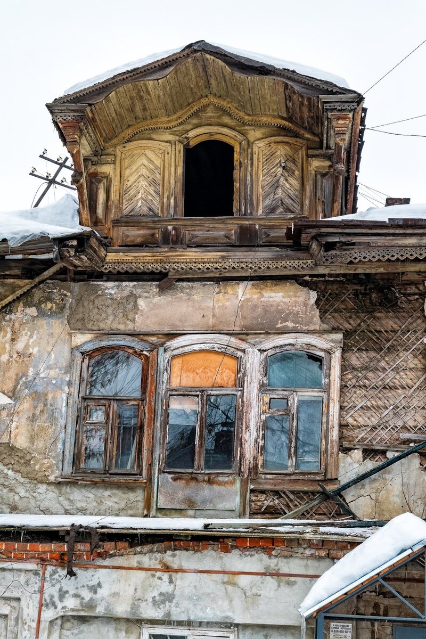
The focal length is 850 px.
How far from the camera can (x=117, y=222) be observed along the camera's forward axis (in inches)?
453

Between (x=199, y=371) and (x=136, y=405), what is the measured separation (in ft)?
2.96

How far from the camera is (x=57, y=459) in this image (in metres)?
10.6

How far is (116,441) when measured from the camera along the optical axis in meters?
10.6

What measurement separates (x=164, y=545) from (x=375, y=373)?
328cm

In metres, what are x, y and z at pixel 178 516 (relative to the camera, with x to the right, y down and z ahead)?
(-0.42, 2.38, 10.27)

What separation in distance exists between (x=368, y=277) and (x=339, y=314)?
0.61 m

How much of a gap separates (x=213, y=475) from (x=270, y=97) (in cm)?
503

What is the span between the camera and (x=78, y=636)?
30.9 ft

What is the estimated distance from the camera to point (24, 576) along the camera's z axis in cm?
952

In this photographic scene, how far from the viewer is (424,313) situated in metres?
10.6

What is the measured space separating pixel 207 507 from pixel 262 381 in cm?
167

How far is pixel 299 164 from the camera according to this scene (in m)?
11.5

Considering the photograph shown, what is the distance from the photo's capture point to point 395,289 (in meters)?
10.7

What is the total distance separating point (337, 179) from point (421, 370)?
2.68 metres

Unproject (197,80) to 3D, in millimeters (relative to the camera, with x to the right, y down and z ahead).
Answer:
(-212, -3230, 11531)

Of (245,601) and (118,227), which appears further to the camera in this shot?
(118,227)

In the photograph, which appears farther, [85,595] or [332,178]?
[332,178]

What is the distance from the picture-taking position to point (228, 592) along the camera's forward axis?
9305mm

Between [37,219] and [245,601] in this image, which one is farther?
[37,219]

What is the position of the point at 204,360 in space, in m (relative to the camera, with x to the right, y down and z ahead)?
(-0.10, 0.52, 10.77)
